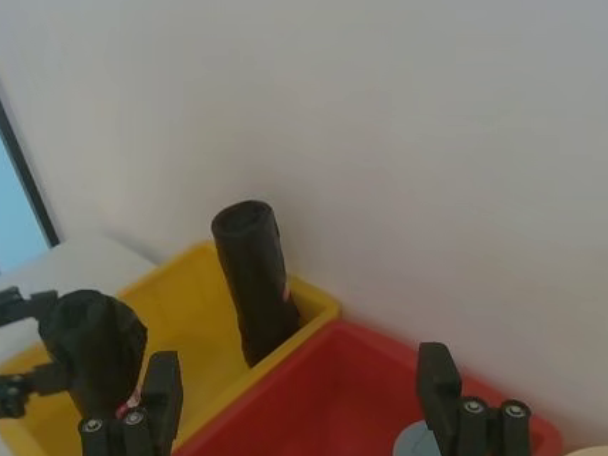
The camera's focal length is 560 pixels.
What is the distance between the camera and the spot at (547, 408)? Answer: 36.1 cm
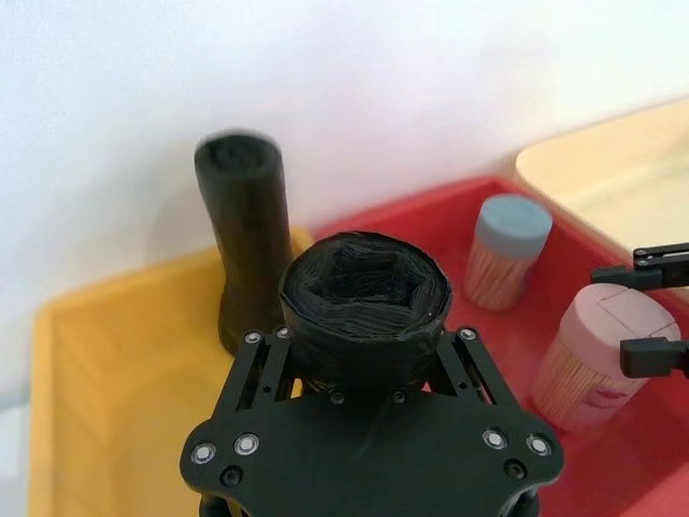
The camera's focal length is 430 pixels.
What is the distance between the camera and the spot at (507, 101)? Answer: 36.1 cm
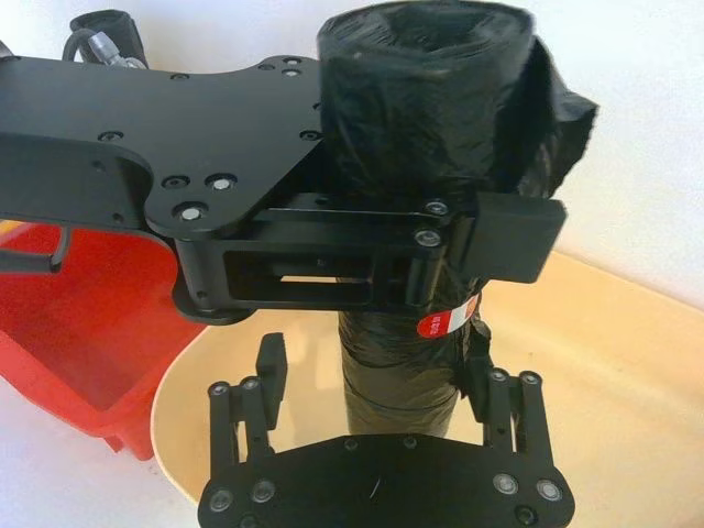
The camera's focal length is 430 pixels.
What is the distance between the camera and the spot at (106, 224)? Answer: 10.1 cm
